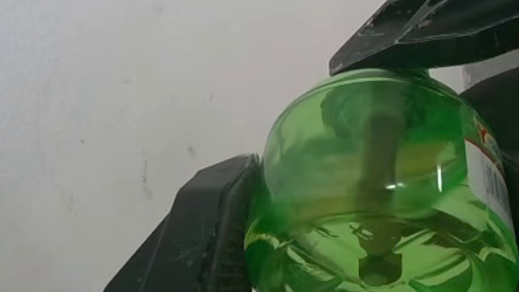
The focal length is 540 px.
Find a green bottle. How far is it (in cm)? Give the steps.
Location: (380, 240)
Edges: (254, 205), (507, 205)
Size in the image = 507 - 254 = 253 px
Physical size: about 3.8 cm
Depth = focal length * physical size / size in the image = 540 * 3.8 / 253 = 8.1 cm
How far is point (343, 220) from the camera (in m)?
0.075
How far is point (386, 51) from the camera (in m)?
0.087
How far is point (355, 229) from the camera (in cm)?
7.6
